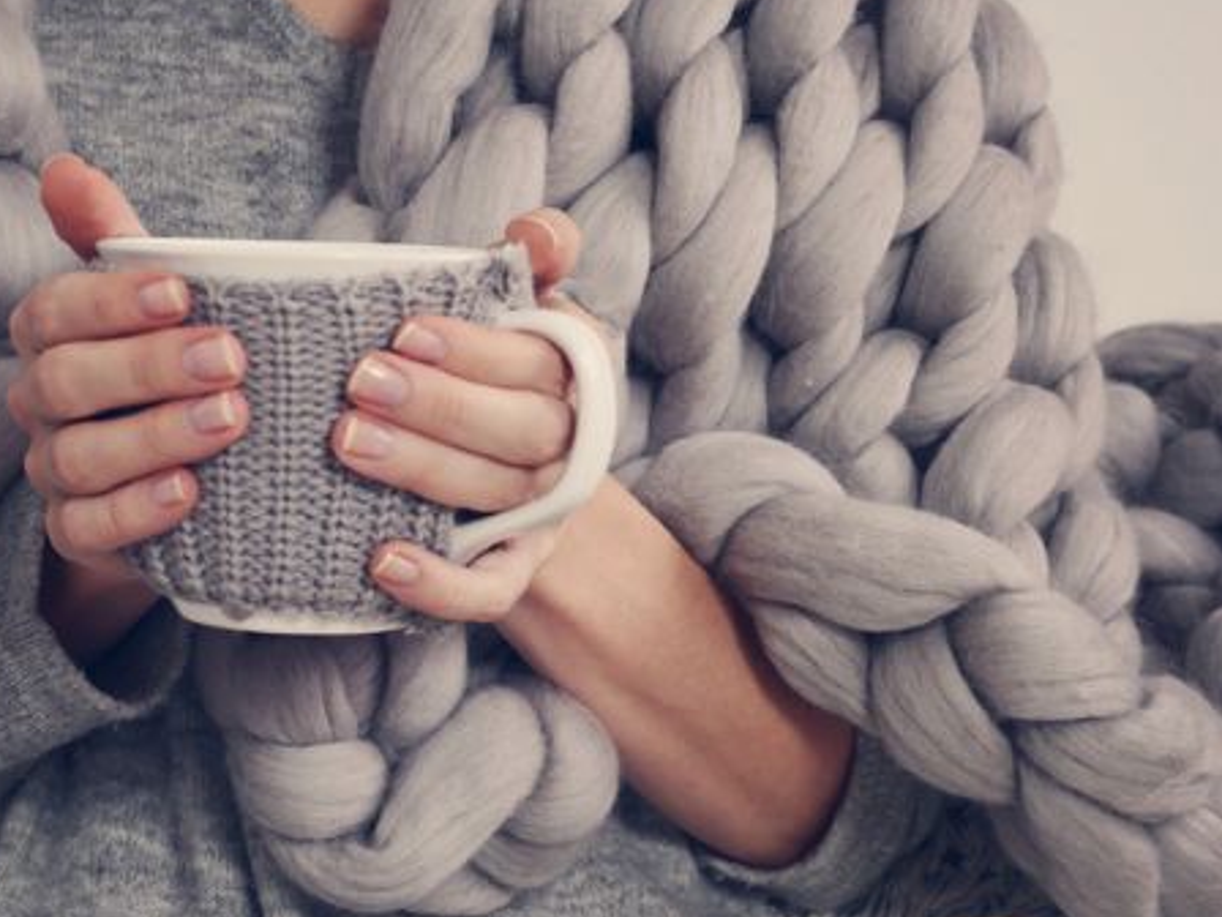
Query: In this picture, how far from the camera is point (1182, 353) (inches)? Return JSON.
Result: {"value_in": 32.8}
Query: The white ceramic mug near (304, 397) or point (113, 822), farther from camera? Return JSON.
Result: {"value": "point (113, 822)"}
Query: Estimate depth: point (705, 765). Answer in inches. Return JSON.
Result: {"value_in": 30.2}
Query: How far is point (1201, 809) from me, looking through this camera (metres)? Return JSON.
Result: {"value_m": 0.706}
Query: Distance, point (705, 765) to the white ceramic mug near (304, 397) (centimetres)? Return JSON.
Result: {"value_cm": 20.5}
